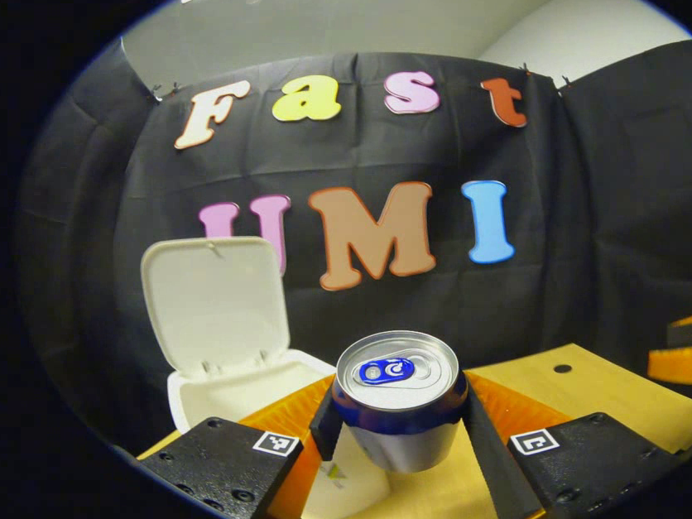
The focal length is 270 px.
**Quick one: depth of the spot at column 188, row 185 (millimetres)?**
715 mm

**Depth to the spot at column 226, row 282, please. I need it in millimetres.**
307 mm

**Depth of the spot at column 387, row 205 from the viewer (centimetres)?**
67.3 cm

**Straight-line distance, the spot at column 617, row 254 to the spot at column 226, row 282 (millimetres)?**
953 mm

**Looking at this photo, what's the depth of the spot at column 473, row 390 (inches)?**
4.0 in

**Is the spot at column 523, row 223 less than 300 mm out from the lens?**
no

